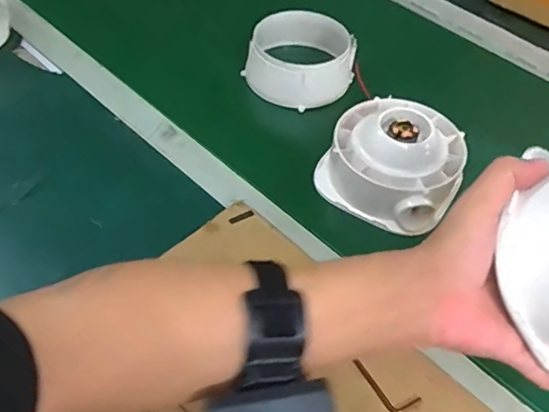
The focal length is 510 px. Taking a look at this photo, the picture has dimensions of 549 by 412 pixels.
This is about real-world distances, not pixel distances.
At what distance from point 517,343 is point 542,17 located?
1.823 ft

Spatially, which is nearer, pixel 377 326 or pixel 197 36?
pixel 377 326

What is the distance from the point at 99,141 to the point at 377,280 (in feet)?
1.23

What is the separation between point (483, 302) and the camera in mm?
320

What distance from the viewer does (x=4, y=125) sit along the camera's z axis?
0.55m

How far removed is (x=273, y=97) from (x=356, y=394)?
37.3cm

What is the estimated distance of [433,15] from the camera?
754 mm

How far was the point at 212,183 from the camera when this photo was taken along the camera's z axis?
0.54 m

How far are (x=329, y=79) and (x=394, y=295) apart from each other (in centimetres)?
36.3

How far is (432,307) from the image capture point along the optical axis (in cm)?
31.5

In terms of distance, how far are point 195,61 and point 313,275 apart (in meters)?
1.63

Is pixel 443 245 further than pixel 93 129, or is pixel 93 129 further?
pixel 93 129

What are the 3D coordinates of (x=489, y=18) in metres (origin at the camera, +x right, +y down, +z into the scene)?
(0.314, -0.268, 0.804)

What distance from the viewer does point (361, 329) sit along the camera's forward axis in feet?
1.01

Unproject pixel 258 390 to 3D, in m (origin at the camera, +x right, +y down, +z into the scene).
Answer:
(-0.009, 0.103, 0.275)

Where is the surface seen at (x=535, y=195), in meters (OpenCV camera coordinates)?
(0.167, -0.005, 0.338)

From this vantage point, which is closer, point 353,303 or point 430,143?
point 353,303

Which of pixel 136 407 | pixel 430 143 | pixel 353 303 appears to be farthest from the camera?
pixel 430 143

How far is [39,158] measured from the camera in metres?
0.52

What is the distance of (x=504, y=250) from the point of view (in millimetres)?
321

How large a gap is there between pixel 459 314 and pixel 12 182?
427mm

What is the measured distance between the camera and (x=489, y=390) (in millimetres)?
401

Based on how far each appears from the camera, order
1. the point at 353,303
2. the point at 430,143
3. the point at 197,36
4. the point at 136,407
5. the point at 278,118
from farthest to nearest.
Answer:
the point at 197,36
the point at 278,118
the point at 430,143
the point at 353,303
the point at 136,407
